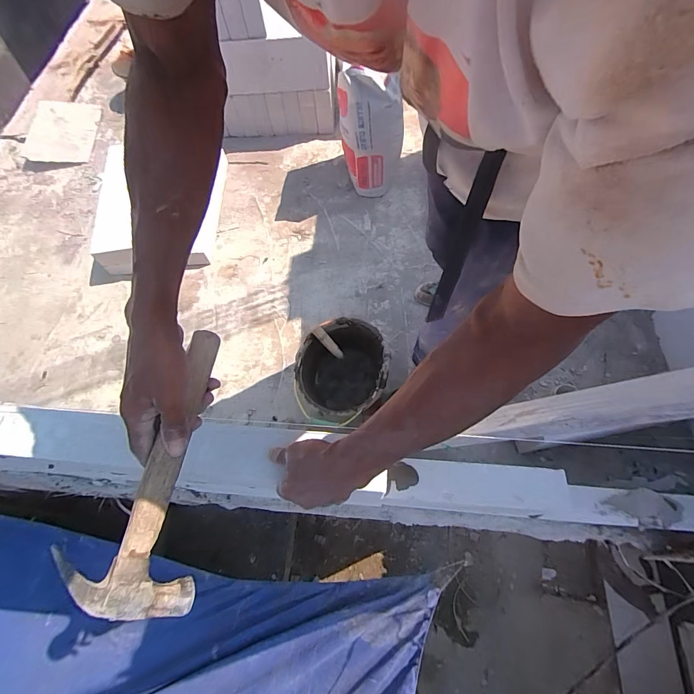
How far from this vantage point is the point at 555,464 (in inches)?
40.28

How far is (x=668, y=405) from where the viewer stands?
35.2 cm

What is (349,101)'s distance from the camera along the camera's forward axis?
1172mm

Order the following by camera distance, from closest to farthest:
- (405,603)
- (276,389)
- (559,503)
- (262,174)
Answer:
1. (559,503)
2. (276,389)
3. (262,174)
4. (405,603)

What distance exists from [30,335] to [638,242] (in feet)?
5.449

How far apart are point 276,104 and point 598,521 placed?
183.4 cm

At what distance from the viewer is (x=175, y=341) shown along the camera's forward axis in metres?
0.374

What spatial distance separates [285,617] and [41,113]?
2.885m

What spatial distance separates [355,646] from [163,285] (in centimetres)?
237.0

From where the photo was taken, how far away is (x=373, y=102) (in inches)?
46.58

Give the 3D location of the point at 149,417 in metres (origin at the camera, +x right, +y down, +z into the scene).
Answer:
(-0.200, 0.071, 0.367)

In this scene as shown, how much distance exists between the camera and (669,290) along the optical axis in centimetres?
18.2

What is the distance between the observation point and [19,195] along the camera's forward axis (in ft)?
5.010

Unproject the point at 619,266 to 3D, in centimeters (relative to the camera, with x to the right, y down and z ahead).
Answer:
(13.0, -3.8, 17.3)

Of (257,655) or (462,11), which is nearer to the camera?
(462,11)

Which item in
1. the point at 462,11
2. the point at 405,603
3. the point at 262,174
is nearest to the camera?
the point at 462,11

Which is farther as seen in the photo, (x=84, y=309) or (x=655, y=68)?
(x=84, y=309)

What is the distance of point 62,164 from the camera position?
1575 millimetres

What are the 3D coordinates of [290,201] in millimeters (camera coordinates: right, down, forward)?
(-238, -609, 1518)

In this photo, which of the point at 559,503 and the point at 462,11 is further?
the point at 559,503

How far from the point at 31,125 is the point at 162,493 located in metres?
2.031

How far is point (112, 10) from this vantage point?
77.07 inches

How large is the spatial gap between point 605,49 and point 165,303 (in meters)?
0.370
